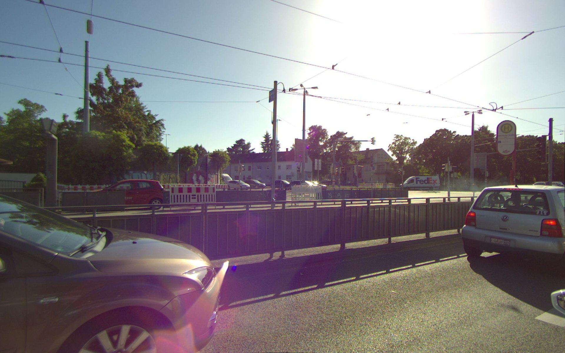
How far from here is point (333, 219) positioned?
19.4 ft

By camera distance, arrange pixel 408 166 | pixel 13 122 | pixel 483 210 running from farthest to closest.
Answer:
pixel 408 166
pixel 13 122
pixel 483 210

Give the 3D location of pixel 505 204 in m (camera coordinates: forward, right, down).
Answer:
(5.92, 4.52, 0.50)

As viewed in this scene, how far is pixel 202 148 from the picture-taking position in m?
37.7

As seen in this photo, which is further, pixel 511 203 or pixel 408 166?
pixel 408 166

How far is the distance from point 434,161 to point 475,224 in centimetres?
7958

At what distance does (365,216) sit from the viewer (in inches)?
249

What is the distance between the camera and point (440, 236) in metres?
7.26

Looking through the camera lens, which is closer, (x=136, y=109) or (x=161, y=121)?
(x=136, y=109)

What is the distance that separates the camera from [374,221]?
647cm

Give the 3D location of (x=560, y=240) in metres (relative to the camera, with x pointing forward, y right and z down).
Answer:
(4.86, 4.63, 0.99)

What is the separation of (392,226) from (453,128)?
84458mm

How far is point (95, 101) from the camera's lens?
24081 mm

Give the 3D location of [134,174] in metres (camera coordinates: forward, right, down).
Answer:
(21.55, -11.17, -0.31)

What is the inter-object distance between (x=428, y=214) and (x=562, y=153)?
100058mm

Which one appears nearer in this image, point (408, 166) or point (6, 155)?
point (6, 155)

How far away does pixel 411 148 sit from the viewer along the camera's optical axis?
219 ft

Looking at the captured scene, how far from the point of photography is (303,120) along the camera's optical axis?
115 feet

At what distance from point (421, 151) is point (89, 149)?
6679 centimetres

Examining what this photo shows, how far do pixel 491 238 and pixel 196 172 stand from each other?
24.2m

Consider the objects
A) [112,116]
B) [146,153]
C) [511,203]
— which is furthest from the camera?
[112,116]

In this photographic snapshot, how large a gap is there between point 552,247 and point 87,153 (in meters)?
22.6

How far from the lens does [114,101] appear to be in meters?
25.1
